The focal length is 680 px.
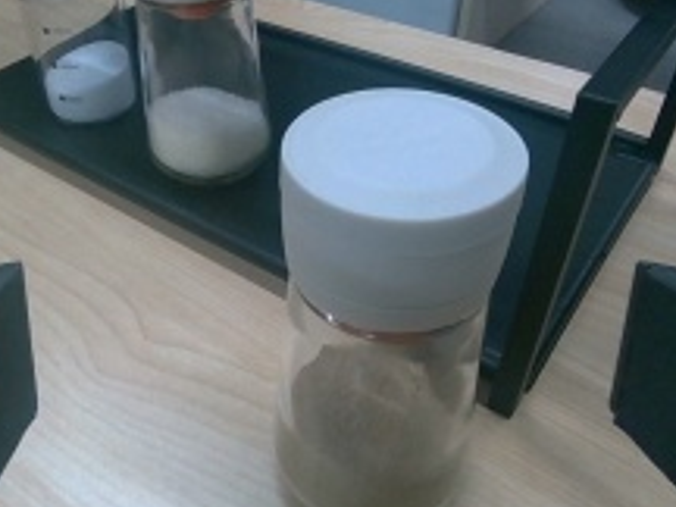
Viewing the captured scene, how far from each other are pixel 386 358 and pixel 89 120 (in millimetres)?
294

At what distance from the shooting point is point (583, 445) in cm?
27.0

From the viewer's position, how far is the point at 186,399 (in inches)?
10.75

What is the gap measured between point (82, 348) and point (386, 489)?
0.496ft

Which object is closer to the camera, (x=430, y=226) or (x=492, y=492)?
(x=430, y=226)

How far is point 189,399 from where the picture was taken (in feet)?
0.896

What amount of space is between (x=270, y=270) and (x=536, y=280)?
0.454 ft

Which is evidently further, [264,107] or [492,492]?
[264,107]

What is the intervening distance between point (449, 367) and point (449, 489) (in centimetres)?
6.1

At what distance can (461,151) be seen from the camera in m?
0.160

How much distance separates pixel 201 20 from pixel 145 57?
42 millimetres

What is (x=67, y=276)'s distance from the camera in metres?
0.320

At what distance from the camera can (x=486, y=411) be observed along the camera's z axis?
0.278 m

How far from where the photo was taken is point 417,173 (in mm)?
154

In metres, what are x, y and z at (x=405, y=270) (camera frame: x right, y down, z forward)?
(0.014, 0.004, 0.151)

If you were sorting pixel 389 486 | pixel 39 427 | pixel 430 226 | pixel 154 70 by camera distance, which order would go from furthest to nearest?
pixel 154 70
pixel 39 427
pixel 389 486
pixel 430 226

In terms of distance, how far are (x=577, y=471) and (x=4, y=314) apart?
23.3 centimetres

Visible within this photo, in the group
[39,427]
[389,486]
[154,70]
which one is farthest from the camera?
[154,70]

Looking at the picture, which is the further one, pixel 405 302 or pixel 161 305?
pixel 161 305

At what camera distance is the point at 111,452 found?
0.830ft

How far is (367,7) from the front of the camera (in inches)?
73.07

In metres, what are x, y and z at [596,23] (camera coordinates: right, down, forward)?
(0.745, -0.670, 2.061)

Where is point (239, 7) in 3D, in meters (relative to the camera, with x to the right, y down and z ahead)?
(-0.045, -0.112, 0.307)
